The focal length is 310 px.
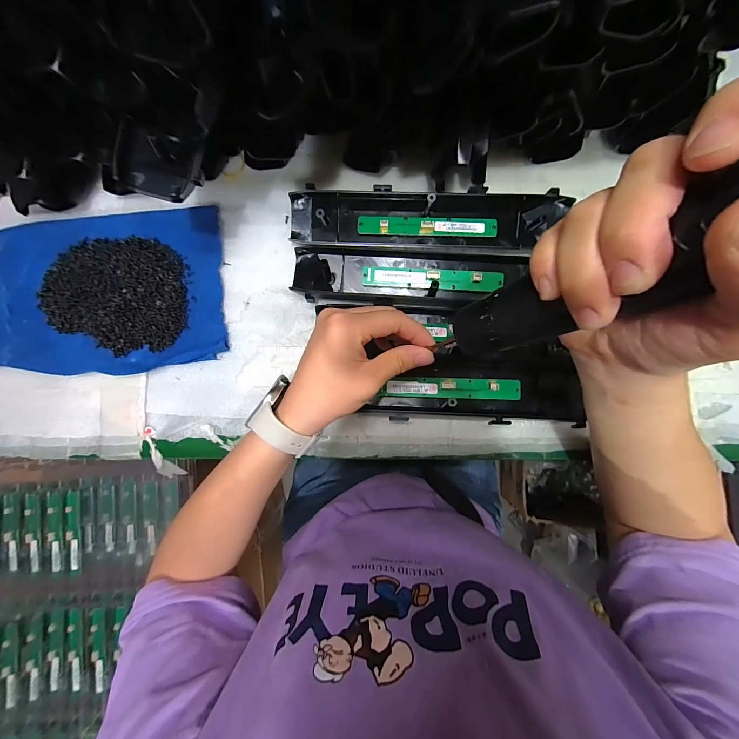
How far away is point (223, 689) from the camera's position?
0.663 feet

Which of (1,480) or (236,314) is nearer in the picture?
(236,314)

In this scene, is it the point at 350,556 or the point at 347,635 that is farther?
the point at 350,556

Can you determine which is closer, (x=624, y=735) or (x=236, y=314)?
(x=624, y=735)

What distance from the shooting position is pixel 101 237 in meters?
0.332

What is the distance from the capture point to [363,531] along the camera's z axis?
1.038 ft

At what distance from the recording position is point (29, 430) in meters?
0.323

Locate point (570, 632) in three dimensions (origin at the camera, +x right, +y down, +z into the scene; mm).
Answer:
(134, 176, 209)

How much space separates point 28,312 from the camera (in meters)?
0.329

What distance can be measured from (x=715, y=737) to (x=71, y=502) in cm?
77.5

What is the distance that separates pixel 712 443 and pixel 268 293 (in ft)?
1.528

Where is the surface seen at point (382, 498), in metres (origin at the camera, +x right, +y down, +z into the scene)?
(0.017, 0.175, 0.425)

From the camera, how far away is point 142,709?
0.192 metres

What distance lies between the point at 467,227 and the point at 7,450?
0.528 meters

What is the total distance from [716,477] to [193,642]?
0.404 metres

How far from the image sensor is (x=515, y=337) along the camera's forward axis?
0.535ft

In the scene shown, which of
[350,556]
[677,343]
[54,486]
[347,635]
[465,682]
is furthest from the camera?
[54,486]

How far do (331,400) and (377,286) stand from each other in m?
0.151

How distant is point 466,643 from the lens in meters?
0.202

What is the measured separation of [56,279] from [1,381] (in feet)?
0.386

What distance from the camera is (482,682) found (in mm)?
181

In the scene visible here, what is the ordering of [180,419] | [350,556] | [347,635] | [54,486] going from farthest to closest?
1. [54,486]
2. [180,419]
3. [350,556]
4. [347,635]

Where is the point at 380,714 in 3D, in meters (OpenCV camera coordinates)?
(0.006, 0.191, 0.173)
